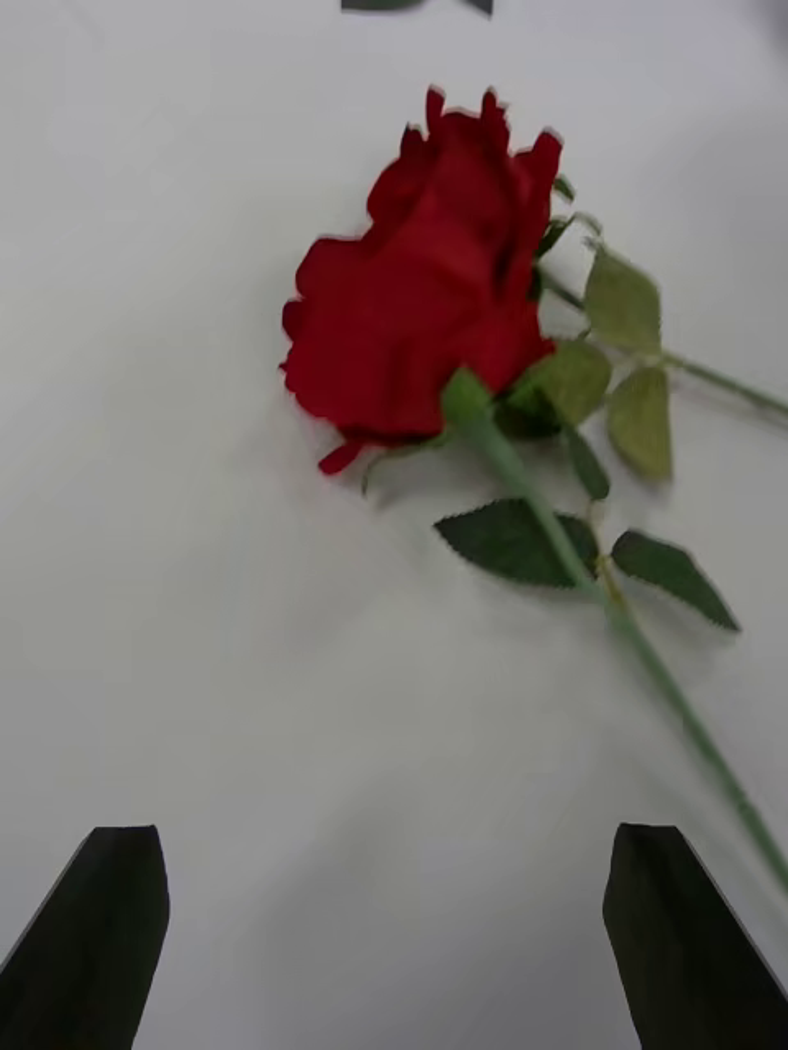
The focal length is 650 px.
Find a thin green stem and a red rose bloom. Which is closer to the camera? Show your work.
Thin green stem: pixel (483, 432), depth ≈ 20.7 cm
Red rose bloom: pixel (447, 256), depth ≈ 18.5 cm
Depths: 18.5 < 20.7
Closer to the camera: red rose bloom
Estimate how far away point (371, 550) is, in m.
0.221
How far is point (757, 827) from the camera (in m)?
0.211
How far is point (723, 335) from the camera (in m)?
0.314
